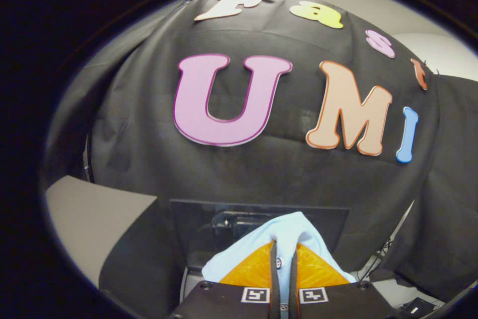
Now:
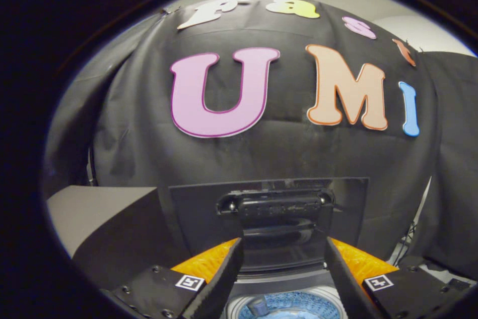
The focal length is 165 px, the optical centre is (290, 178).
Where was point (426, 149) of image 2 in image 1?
[414, 175]
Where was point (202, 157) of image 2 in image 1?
[199, 163]
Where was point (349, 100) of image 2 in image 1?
[350, 124]
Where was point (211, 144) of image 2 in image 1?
[209, 151]
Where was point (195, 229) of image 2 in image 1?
[189, 237]
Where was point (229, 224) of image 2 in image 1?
[220, 233]
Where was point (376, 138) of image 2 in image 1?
[367, 162]
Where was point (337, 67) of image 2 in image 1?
[346, 88]
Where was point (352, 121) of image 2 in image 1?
[348, 146]
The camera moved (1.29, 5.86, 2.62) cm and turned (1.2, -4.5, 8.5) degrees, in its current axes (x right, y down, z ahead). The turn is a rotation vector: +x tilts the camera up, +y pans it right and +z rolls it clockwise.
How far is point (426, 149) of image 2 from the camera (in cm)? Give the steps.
Same point in image 1: (414, 175)
Lens distortion: too large to triangulate
Estimated depth ≈ 60.5 cm
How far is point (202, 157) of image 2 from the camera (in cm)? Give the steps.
Same point in image 1: (199, 163)
Lens distortion: too large to triangulate
Estimated depth ≈ 39.0 cm
